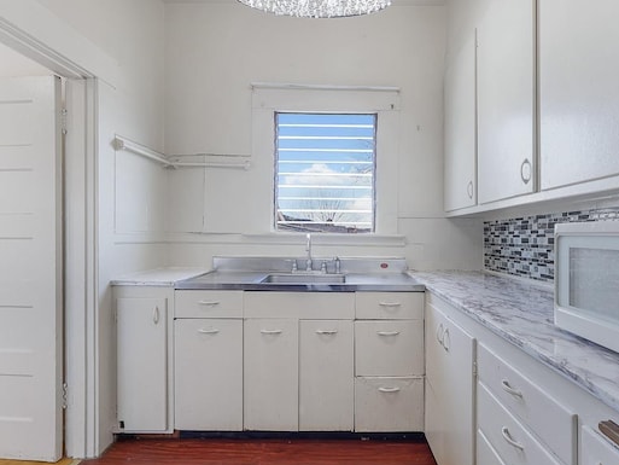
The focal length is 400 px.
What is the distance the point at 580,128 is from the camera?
111cm

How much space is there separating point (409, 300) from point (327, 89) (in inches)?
61.2

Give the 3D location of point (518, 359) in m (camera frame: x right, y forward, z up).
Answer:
(0.55, 1.01, -0.33)

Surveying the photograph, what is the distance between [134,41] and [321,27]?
1.20 meters

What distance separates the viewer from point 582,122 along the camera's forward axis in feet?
3.63

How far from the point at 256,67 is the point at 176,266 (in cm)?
150

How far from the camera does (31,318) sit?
205 cm

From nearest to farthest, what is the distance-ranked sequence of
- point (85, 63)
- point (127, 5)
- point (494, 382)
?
1. point (494, 382)
2. point (85, 63)
3. point (127, 5)

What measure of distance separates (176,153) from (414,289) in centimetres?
188

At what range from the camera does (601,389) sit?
657 mm

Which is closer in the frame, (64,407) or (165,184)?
(64,407)

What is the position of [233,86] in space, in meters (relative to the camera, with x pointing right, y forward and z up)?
(-0.52, 2.86, 1.02)

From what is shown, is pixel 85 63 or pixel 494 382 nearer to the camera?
pixel 494 382

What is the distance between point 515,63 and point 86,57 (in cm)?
194

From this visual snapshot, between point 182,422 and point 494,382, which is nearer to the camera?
point 494,382

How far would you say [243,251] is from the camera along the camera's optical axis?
2848 mm

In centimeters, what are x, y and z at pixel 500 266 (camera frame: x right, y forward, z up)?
(120, 244, -21)

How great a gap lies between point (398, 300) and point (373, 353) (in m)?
0.32

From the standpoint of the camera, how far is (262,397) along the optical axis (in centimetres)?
219

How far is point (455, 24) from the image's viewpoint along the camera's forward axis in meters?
2.48

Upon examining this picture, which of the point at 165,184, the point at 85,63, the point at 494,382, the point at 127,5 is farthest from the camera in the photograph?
the point at 165,184

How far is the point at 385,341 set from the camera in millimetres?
2150

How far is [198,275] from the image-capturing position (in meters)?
2.49
